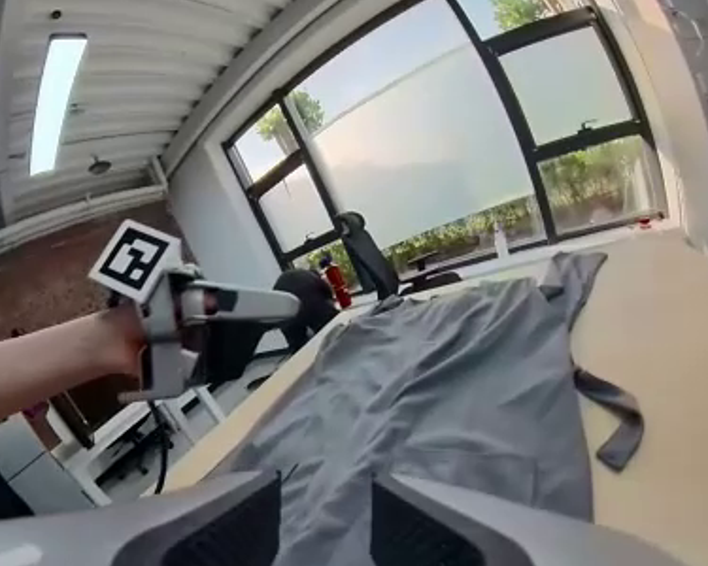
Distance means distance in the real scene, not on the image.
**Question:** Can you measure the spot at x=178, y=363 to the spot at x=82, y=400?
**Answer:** 4.2 feet

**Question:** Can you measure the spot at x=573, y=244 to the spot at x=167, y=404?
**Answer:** 9.9 feet

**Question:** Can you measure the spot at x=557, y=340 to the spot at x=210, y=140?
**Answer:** 11.2 feet

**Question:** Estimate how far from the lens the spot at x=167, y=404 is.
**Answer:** 5.1 feet

